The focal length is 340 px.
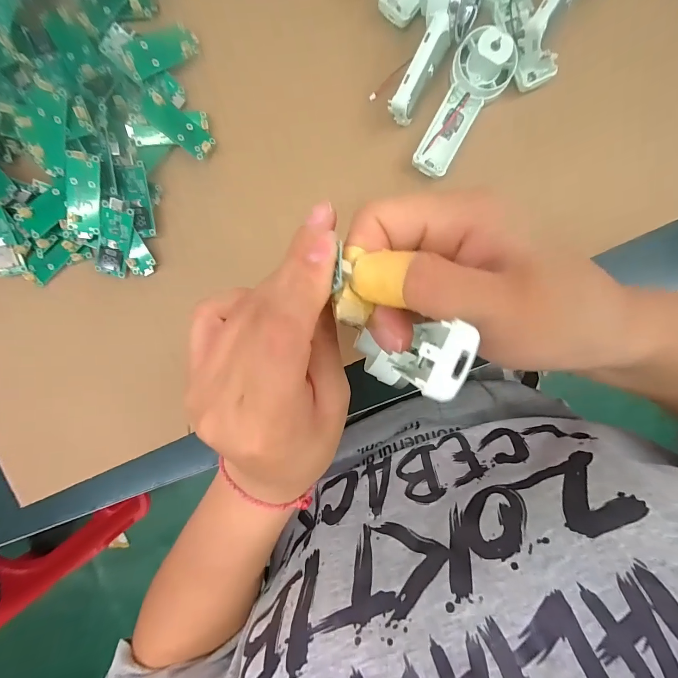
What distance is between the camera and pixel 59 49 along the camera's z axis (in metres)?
0.211

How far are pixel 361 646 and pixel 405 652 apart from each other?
19 millimetres

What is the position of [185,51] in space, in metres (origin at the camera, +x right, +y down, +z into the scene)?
(-0.100, -0.188, 0.220)

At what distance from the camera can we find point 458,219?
4.49 inches

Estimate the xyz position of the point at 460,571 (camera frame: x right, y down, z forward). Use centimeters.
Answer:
(5.6, 10.7, 15.5)

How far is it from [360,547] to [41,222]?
0.919ft

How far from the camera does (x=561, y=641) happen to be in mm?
125

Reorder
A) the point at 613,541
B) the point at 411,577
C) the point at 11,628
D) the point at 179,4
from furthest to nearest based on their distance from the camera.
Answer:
1. the point at 11,628
2. the point at 179,4
3. the point at 411,577
4. the point at 613,541

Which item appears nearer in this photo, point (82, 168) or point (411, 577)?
point (411, 577)

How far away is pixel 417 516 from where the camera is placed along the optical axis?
0.631 ft

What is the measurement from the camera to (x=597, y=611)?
12.8 cm

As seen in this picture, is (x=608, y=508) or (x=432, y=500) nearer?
(x=608, y=508)

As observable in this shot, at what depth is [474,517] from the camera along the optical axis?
175 millimetres

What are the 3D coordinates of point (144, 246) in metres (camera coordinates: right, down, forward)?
(-0.136, -0.064, 0.234)

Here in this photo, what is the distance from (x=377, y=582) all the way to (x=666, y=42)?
0.392 m

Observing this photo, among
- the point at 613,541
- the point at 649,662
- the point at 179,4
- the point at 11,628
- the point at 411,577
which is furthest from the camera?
the point at 11,628

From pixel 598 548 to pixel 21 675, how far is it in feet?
5.903

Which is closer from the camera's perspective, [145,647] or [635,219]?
[145,647]

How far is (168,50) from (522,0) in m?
0.233

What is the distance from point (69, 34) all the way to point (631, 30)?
0.369 metres

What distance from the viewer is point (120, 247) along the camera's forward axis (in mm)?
229

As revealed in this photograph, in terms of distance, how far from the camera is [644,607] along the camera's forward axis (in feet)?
0.403

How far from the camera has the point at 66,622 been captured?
1.205m
